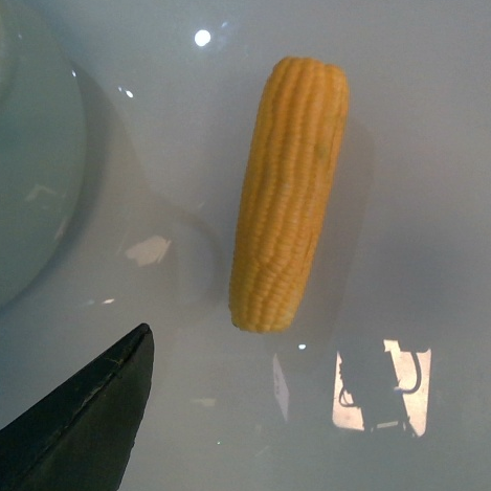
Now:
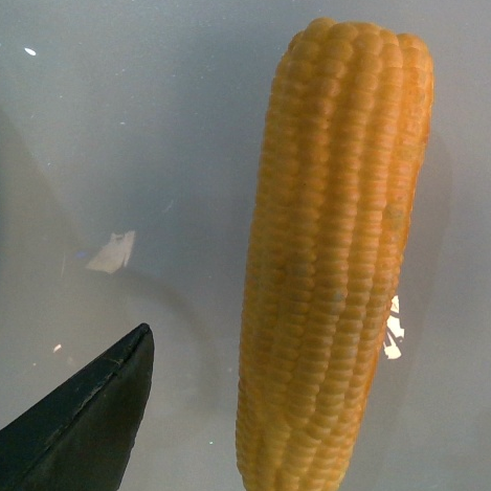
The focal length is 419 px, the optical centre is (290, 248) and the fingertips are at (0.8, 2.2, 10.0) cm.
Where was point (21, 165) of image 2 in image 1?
[121, 150]
